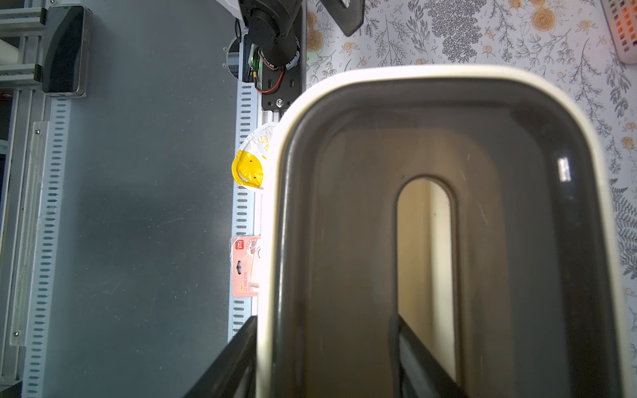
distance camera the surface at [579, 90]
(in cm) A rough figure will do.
It's 38 cm away.
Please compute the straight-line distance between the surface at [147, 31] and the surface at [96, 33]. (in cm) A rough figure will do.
Straight line: 11 cm.
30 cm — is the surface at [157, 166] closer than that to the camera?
no
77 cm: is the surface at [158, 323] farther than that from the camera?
no
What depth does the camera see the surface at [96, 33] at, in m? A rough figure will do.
Estimated at 0.44 m.
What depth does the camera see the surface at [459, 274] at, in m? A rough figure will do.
Looks like 0.09 m.
